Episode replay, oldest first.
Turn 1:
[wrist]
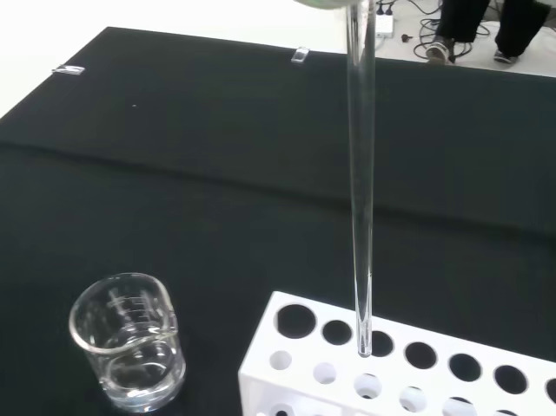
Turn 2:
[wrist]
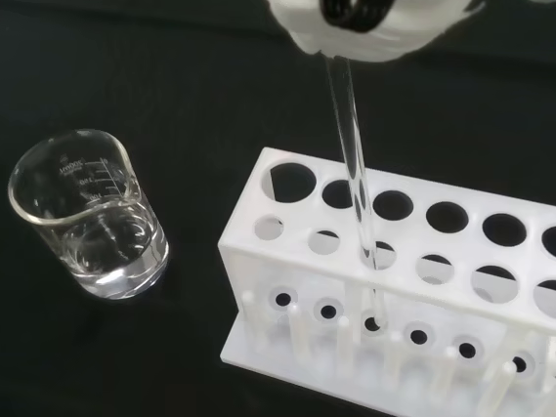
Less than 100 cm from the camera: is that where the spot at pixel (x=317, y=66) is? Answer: yes
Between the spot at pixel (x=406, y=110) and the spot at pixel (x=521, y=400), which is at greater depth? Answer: The spot at pixel (x=406, y=110) is further away.
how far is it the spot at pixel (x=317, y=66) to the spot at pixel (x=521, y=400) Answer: Looks like 31.6 cm.
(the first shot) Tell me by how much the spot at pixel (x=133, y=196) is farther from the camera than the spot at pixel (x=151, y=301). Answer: The spot at pixel (x=133, y=196) sits 19.9 cm further back.
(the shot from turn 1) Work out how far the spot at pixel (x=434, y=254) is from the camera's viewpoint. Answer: Looks like 54.1 cm.
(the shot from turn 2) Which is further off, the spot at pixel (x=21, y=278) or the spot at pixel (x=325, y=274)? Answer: The spot at pixel (x=21, y=278), by depth.
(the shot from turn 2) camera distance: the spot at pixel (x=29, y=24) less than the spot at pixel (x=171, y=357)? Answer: no
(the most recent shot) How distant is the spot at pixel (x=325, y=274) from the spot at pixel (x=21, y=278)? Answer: 23.5 cm or so.
